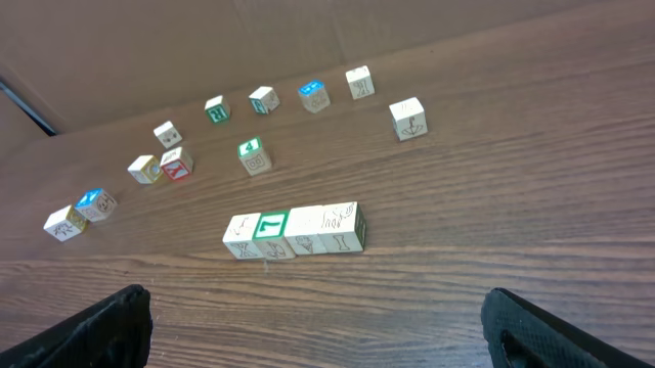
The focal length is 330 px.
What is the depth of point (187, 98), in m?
0.69
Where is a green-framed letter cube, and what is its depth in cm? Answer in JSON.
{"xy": [269, 239], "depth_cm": 27.2}
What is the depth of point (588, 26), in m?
0.39
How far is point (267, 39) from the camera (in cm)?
55.5
